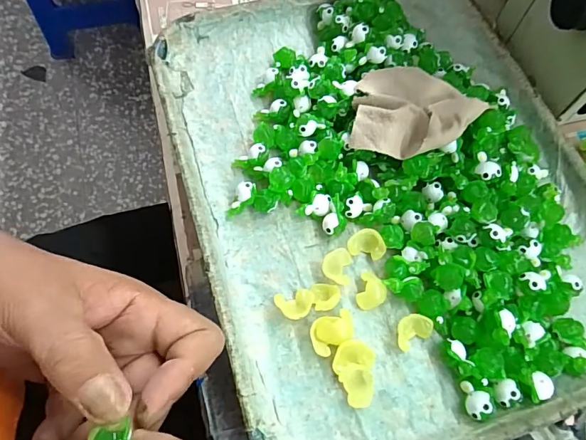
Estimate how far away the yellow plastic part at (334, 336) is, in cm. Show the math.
Edge pixels: (311, 342), (353, 327)
Real size ≈ 2.6 cm
Apparent size = sqrt((353 - 311)^2 + (342 - 327)^2) = 45 px
Focal length ≈ 430 px
Depth = focal length * real size / apparent size = 430 * 2.6 / 45 = 24.8 cm
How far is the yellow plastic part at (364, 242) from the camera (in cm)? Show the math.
Edge pixels: (346, 246), (386, 246)
Real size ≈ 2.6 cm
Apparent size = 386 - 346 = 40 px
Depth = focal length * real size / apparent size = 430 * 2.6 / 40 = 27.9 cm
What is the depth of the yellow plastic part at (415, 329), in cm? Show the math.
Edge pixels: (408, 315), (408, 350)
Real size ≈ 2.1 cm
Apparent size = 350 - 315 = 35 px
Depth = focal length * real size / apparent size = 430 * 2.1 / 35 = 25.8 cm
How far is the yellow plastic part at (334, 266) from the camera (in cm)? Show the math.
Edge pixels: (340, 247), (340, 285)
Real size ≈ 2.3 cm
Apparent size = 285 - 247 = 38 px
Depth = focal length * real size / apparent size = 430 * 2.3 / 38 = 26.0 cm
